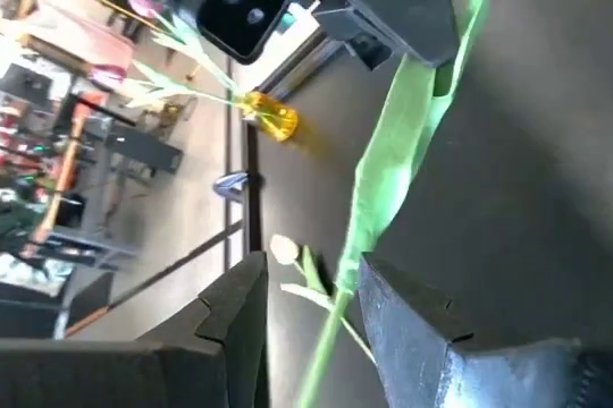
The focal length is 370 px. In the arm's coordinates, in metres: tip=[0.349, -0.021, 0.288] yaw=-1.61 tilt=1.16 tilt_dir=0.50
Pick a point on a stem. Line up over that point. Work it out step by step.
Stem: pixel (374, 215)
Where the gripper would land: (598, 367)
Gap right in the image: about 0.011 m (as if seen from straight overhead; perspective puts the point's pixel left of the landing spot)
Gap up in the image: about 0.019 m
Image right, in the arm's axes = (cos(yaw), sin(yaw)) = (cos(-1.61), sin(-1.61)) = (-0.039, -0.999)
Image up, in the arm's axes = (-sin(yaw), cos(yaw)) = (0.999, -0.039)
Move = gap right * image right + gap up * image up = 0.011 * (-0.039, -0.999) + 0.019 * (0.999, -0.039) = (0.019, -0.012) m
Goal = tip + move = (0.349, -0.021) + (0.019, -0.012) = (0.368, -0.033) m
Length of the move = sqrt(0.019^2 + (-0.012)^2) = 0.022 m
Lined up before the move (within 0.02 m)? 0.022 >= 0.02, so no
